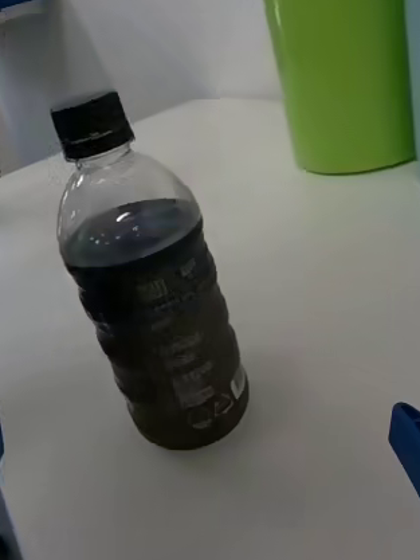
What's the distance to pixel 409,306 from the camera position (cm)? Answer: 34.1 centimeters
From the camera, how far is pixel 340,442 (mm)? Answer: 263 millimeters
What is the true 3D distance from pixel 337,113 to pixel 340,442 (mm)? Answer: 355 millimeters
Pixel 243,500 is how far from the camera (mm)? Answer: 247 millimeters
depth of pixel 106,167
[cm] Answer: 22.3 centimeters
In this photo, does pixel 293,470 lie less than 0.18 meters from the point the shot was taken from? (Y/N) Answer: N
